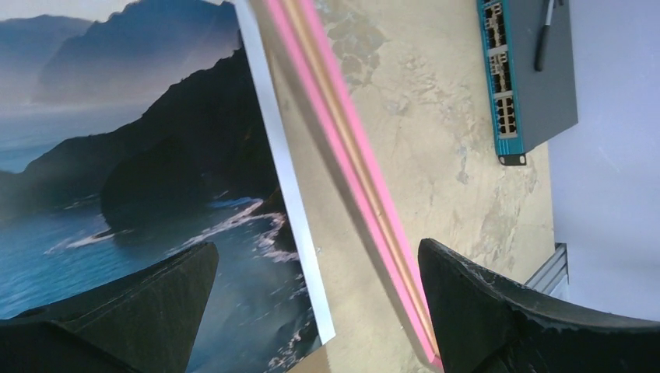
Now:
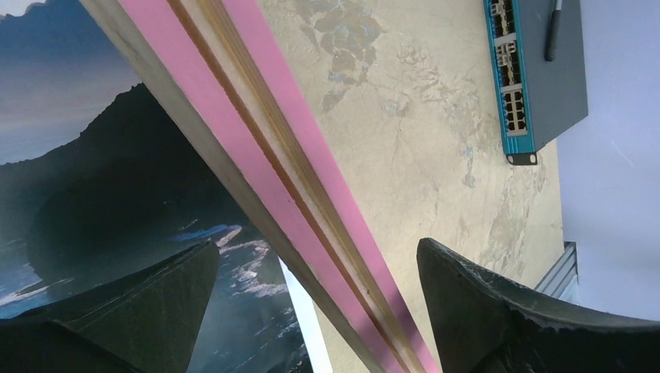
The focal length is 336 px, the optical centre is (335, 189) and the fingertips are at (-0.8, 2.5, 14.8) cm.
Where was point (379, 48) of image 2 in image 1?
[382, 55]
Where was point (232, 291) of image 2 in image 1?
[253, 255]
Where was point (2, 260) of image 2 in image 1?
[82, 210]
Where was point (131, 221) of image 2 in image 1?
[177, 188]
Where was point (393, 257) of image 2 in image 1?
[391, 240]
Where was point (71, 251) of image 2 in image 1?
[131, 208]
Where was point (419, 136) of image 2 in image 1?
[417, 134]
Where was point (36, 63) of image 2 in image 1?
[113, 58]
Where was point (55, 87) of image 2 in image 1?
[125, 77]
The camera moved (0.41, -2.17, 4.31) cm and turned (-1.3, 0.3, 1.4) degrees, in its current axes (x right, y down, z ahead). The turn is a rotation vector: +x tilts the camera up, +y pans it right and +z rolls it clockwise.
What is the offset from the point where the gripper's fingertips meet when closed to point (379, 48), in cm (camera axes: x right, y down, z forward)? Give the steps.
Match in image 1: (382, 55)
Lens distortion: small
Without the rotation = (382, 55) rotated by (1.3, -0.3, -1.4) degrees = (377, 45)
Disparity in y = 45 - 48 = -3 px, too small to triangulate
Depth ~ 32.8 cm
Right of the camera ~ 4.4 cm
Down from the camera ~ -13.9 cm
Offset = (right, down, depth) - fingertips = (4.4, -13.9, 32.8) - (-0.8, 2.5, 14.8) = (5.2, -16.4, 18.0) cm
Between the fingers? no
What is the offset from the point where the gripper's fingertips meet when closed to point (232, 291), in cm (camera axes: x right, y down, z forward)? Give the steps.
Match in image 1: (253, 255)
Lens distortion: small
Without the rotation = (253, 255) rotated by (1.3, -0.3, -1.4) degrees = (253, 249)
Disparity in y = 249 - 291 = -42 px
Pixels from centre = 249 - 189 = 60 px
Depth = (focal length * move down - pixels from centre * move ahead) / disparity = (336 * (-2.17) - 60 * 4.31) / (-42) = (-729.12 - 258.6) / (-42) = -987.72 / (-42) = 23.5 cm
Right of the camera = (x - centre x) * depth / focal length = (232 - 335) * 23.5 / 336 = -7.2 cm
Down from the camera = (y - centre y) * depth / focal length = (291 - 189) * 23.5 / 336 = 7.1 cm
Offset = (right, down, depth) - fingertips = (-7.2, 7.1, 23.5) - (-0.8, 2.5, 14.8) = (-6.4, 4.6, 8.7) cm
Between the fingers? no
